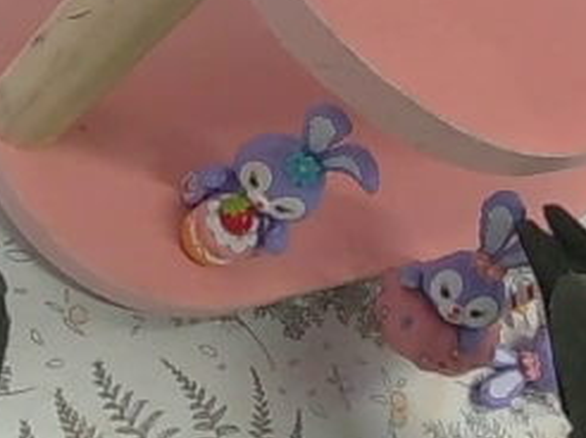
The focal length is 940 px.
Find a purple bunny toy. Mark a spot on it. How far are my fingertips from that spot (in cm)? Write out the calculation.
Where the fingertips would meet: at (277, 293), depth ≈ 14.9 cm
Purple bunny toy: at (244, 201), depth ≈ 35.3 cm
Forward = object depth - fingertip depth = 35.3 - 14.9 = 20.4 cm
Right of the fingertips ≈ -1.4 cm
Down from the fingertips ≈ -1.0 cm
Straight-line distance = √(forward² + right² + down²) = √(20.4² + (-1.4)² + (-1.0)²) = 20.5 cm
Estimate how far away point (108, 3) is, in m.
0.27
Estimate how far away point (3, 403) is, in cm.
33.5
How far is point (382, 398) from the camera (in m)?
0.44
